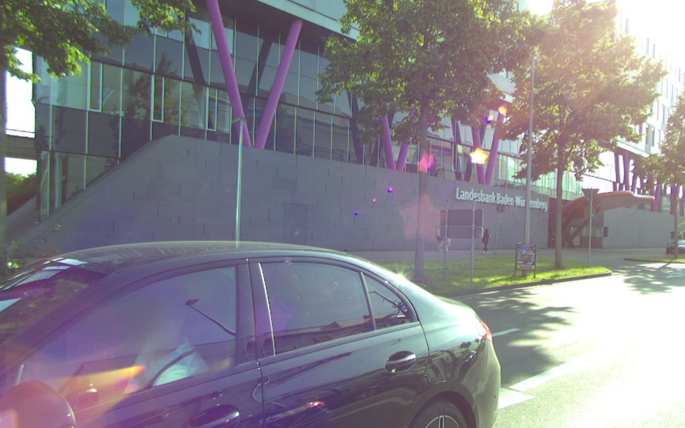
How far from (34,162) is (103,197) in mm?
3575

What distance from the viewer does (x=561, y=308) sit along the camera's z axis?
1002cm

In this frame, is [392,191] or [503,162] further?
[503,162]

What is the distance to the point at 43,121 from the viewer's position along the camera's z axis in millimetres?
18479

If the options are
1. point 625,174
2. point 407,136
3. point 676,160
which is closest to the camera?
point 407,136

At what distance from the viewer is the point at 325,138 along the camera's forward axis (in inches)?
1106

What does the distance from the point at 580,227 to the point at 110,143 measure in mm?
46962

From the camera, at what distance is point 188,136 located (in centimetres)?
2239

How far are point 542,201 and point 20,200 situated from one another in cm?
4096

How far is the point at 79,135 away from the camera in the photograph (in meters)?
19.3

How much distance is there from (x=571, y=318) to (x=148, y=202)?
1605 cm

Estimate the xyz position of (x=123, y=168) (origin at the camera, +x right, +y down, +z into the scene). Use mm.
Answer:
(-8808, -1777, 18445)

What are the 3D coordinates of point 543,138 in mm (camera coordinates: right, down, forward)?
(9553, -3467, 23159)

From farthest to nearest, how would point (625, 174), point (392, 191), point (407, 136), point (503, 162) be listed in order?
point (625, 174) → point (503, 162) → point (392, 191) → point (407, 136)

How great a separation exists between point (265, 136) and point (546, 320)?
56.7 ft

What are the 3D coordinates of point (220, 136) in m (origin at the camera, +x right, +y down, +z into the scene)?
(-6.18, -3.77, 23.59)

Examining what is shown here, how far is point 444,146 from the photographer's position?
35.7 meters

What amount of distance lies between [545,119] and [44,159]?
70.5ft

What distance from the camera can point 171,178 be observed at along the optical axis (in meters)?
19.6

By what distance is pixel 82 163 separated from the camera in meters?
23.6

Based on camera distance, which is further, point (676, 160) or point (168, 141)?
point (676, 160)

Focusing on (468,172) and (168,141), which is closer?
(168,141)

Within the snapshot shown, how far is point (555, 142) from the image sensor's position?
76.6 ft
